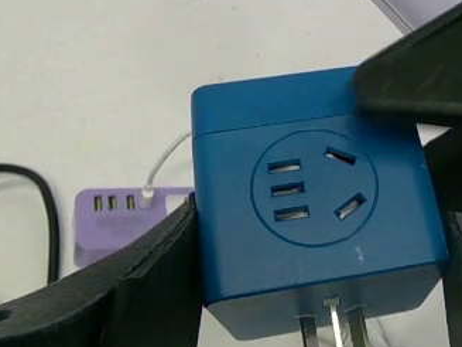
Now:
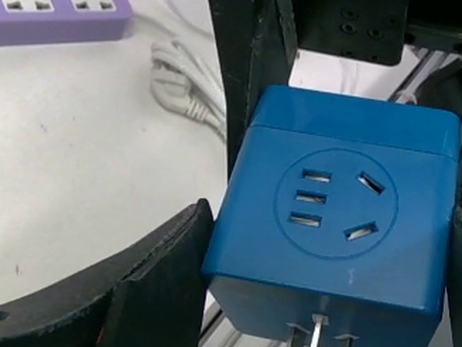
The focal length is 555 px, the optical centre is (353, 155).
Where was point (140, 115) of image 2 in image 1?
[285, 345]
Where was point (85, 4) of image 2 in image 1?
hidden
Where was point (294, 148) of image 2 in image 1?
moved
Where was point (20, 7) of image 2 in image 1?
hidden
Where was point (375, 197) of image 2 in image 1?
moved
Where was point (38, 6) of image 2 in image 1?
hidden
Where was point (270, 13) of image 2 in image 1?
moved
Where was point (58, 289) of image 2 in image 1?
on the gripper
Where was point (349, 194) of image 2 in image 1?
moved
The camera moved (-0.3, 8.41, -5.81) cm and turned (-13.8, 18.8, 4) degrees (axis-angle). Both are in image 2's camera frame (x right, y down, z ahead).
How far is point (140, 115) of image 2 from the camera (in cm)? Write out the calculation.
Same point in image 1: (285, 345)
Lens distortion: small
Corrected for the turn = (285, 345) rotated by (13.8, -18.8, -4) degrees = (104, 225)
Parallax in y = 225 - 115 = 110 px
Pixels from centre = 225 - 155 = 70 px
Depth = (focal length · move down - pixels from centre · move ahead) / parallax = (555 · 8.41 - 70 · (-5.81)) / 110 = (4667.55 - (-406.7)) / 110 = 5074.25 / 110 = 46.1 cm
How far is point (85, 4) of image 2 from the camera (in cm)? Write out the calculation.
Same point in image 1: hidden, so can't triangulate
Depth by eye ≈ 44.2 cm
